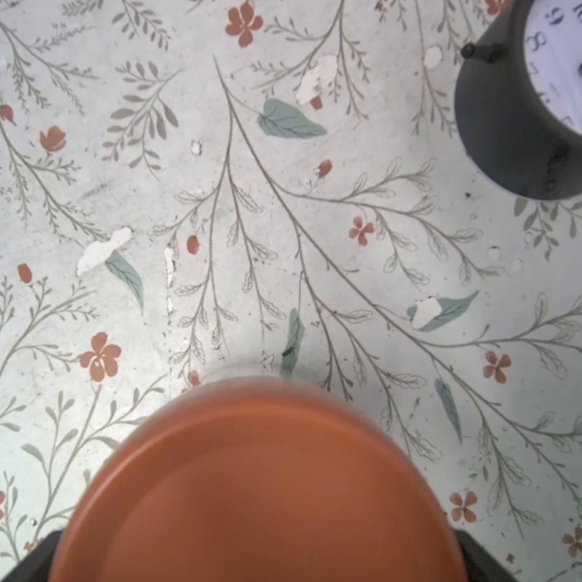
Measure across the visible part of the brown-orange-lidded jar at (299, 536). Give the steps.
True size ≈ 6.8 cm
Opposite edges: (62, 536), (454, 536)
Apparent size = 454 - 62 = 392 px
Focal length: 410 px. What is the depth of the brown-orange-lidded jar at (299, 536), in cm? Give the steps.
Distance = focal length · true size / apparent size = 410 · 6.8 / 392 = 7.1 cm
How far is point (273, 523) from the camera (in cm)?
7.0
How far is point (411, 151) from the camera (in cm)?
19.7
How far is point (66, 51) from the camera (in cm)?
19.5
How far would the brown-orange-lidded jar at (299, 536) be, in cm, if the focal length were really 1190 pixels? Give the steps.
Distance = focal length · true size / apparent size = 1190 · 6.8 / 392 = 20.6 cm
